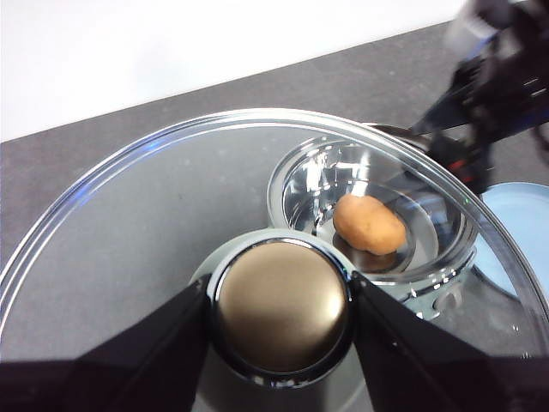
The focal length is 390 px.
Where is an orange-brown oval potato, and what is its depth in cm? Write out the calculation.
Location: (371, 227)
Edges: (339, 200), (396, 250)
Size in the image = sqrt((396 - 339)^2 + (250 - 200)^2) = 76 px
Actual size: about 9.3 cm
Depth = focal length * actual size / size in the image = 390 * 9.3 / 76 = 47.7 cm
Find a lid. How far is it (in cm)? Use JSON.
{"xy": [123, 240], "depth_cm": 53.9}
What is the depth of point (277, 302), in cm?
10.6
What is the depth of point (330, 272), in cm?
11.1
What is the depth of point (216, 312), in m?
0.107
